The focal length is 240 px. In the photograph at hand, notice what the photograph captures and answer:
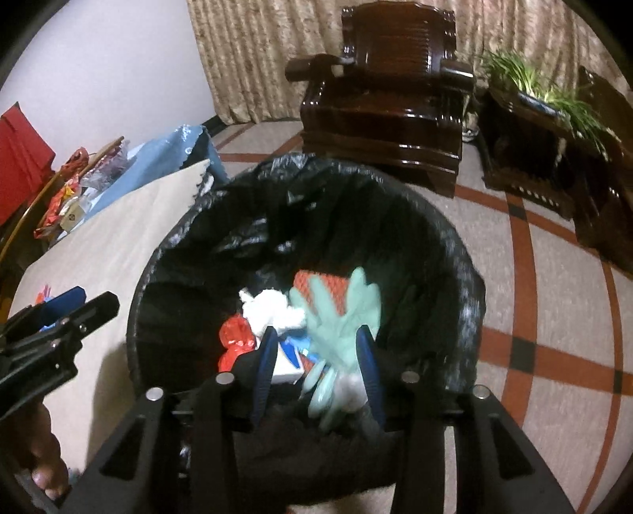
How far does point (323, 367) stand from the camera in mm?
260

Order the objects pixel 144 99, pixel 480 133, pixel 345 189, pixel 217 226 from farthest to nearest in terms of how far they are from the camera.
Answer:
pixel 144 99, pixel 480 133, pixel 217 226, pixel 345 189

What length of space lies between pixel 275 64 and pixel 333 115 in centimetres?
122.2

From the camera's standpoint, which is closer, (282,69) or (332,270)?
(332,270)

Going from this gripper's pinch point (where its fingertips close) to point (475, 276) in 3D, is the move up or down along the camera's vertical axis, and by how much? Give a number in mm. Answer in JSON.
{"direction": "up", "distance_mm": 31}

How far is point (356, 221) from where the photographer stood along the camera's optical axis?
27.5 centimetres

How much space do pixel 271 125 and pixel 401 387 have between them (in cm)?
227.6

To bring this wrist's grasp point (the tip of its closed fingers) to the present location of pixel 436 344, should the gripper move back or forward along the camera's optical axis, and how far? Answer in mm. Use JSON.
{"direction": "forward", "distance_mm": 28}

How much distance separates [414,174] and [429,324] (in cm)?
107.5

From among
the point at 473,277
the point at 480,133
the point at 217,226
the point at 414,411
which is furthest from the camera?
the point at 480,133

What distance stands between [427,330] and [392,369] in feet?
0.38

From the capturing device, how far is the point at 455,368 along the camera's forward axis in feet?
0.42

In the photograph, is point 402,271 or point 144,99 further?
point 144,99

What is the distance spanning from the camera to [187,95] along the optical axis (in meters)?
1.68

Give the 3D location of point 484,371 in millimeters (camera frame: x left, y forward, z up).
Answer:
(-491, 545, -300)

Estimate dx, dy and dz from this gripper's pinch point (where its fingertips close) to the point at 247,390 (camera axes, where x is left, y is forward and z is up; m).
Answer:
(0.025, -0.056, -0.004)

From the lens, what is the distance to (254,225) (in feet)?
1.06

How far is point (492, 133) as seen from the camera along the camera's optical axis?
36.21 inches

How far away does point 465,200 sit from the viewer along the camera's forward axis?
955mm

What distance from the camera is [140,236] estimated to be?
1.093 feet

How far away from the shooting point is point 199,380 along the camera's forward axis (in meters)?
0.22

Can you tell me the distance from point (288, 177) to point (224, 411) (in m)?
0.26

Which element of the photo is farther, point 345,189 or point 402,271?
point 345,189

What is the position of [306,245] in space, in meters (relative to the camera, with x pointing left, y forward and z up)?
(0.015, 0.324, 0.033)

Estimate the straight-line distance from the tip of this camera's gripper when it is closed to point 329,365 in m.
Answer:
0.14

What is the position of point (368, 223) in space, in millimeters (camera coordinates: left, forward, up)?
(-58, 267, 52)

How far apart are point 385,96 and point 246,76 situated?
1.43m
